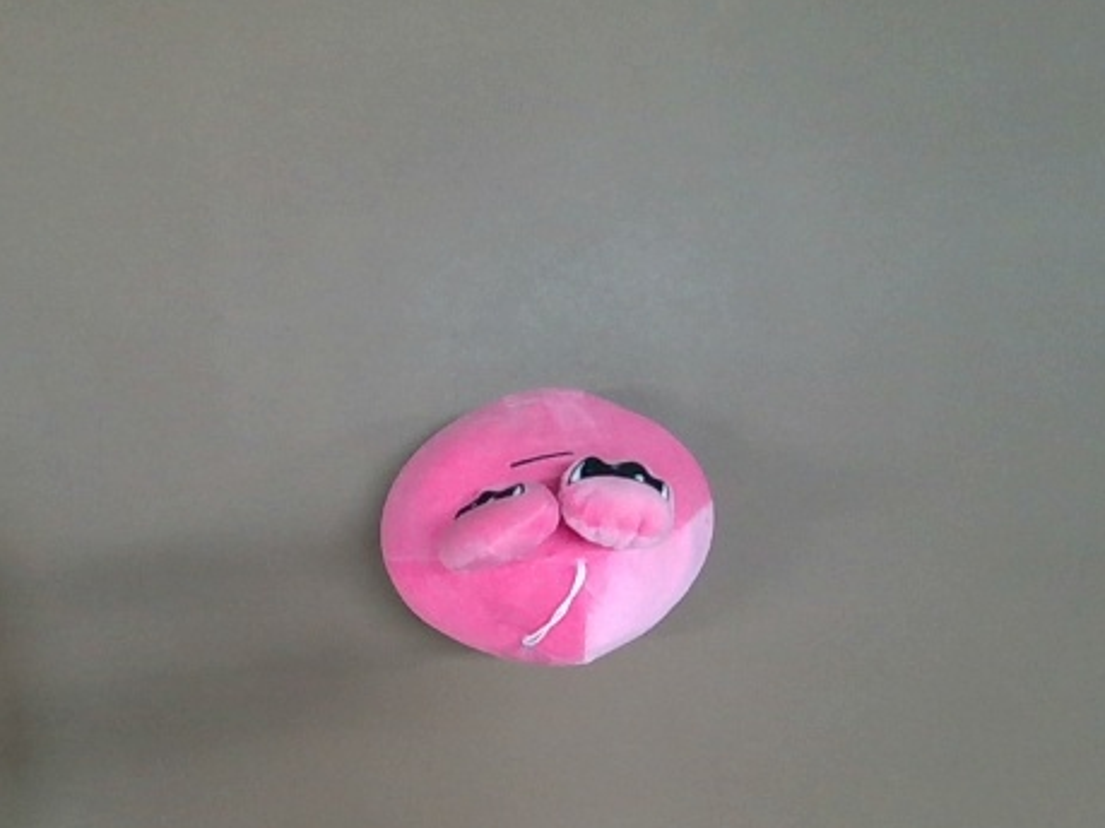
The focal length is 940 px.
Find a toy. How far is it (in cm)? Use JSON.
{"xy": [547, 525], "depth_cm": 43.7}
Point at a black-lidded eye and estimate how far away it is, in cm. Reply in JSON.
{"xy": [591, 468], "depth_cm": 45.1}
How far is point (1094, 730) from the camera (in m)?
0.625
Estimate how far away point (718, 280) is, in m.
0.589
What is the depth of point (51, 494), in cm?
61.5
